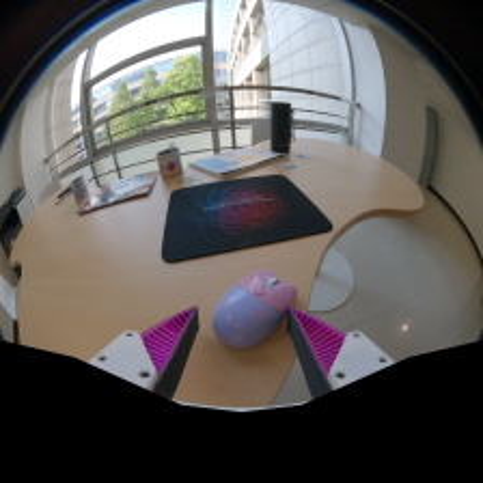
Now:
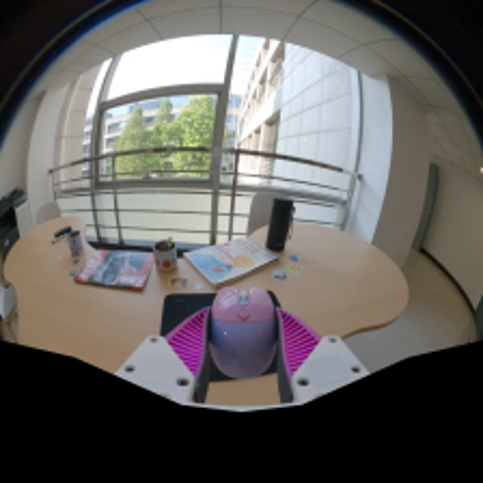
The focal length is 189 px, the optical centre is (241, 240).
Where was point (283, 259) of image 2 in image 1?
[290, 157]
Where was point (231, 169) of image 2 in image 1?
[227, 104]
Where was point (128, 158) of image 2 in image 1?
[121, 118]
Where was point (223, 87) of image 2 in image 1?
[205, 38]
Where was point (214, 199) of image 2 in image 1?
[214, 136]
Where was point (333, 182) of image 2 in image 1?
[332, 109]
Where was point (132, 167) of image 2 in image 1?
[126, 125]
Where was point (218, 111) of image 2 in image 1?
[205, 59]
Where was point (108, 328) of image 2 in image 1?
[110, 233]
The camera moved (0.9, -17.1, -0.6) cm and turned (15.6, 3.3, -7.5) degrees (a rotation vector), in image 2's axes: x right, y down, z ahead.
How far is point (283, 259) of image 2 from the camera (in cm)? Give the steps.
In image 1: (290, 157)
Lens distortion: too large to triangulate
Depth: about 70.0 cm
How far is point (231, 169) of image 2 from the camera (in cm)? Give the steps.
In image 1: (227, 104)
Lens distortion: too large to triangulate
Depth: about 173.7 cm
